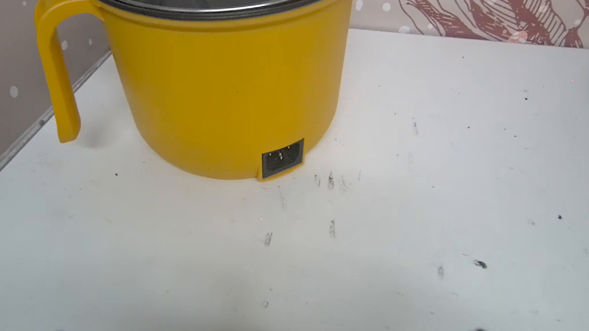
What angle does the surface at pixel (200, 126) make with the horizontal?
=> 86°
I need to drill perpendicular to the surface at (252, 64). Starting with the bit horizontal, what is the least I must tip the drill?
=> 6°
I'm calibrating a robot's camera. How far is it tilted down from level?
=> 45°
